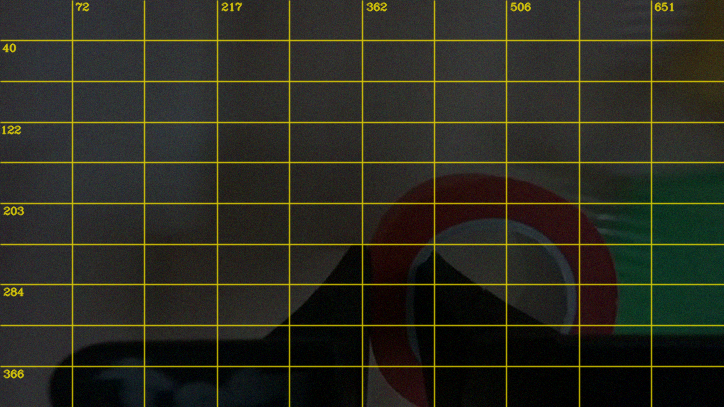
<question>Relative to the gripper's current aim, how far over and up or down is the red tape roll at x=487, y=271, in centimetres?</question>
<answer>Right 4.2cm, then down 2.4cm.</answer>
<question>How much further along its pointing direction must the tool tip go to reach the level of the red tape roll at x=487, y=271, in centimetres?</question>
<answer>3.6cm.</answer>
